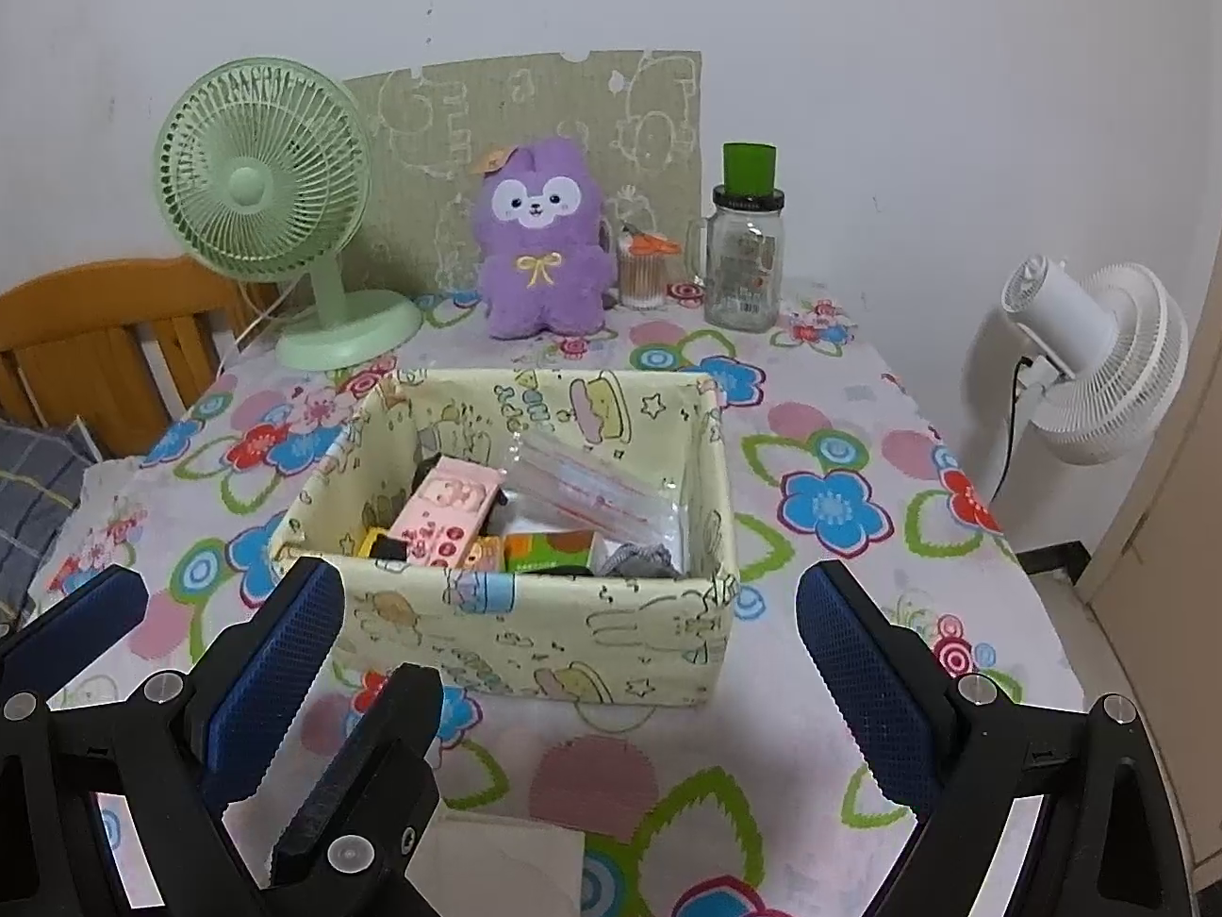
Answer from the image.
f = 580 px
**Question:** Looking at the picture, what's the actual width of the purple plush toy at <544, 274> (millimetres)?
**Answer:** 121 millimetres.

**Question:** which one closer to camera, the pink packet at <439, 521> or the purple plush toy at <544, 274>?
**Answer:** The pink packet.

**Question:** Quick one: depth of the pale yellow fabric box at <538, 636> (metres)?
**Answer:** 0.22 metres.

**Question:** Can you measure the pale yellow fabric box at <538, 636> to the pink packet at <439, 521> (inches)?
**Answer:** 3 inches.

